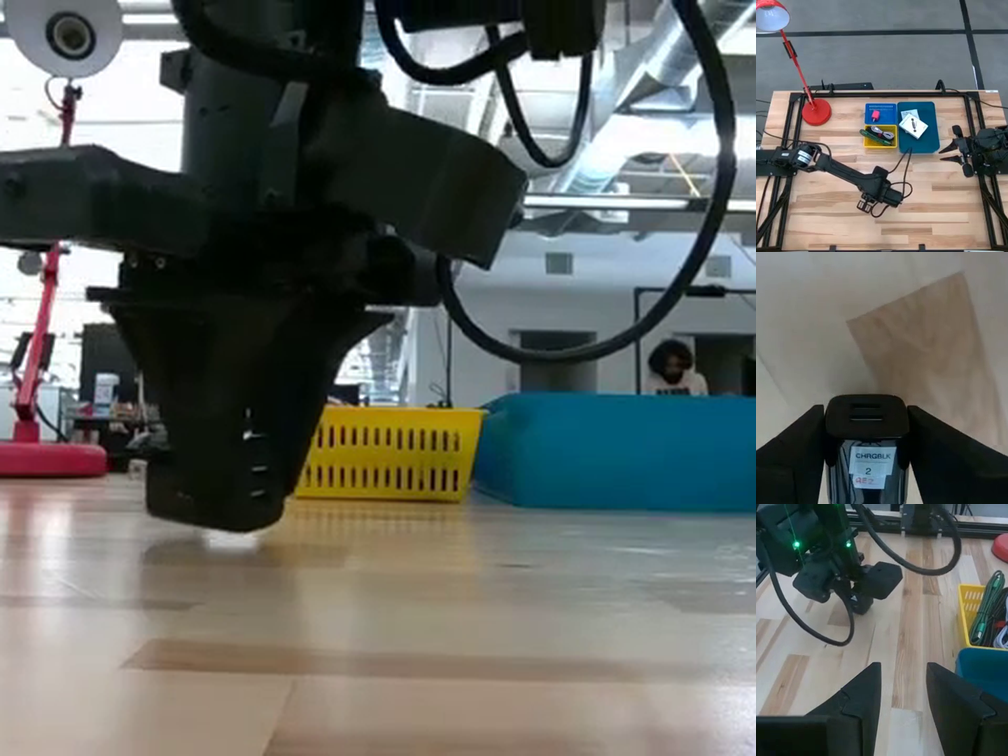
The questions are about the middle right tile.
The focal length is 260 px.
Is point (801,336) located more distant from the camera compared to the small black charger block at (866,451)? yes
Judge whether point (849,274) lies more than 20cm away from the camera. no
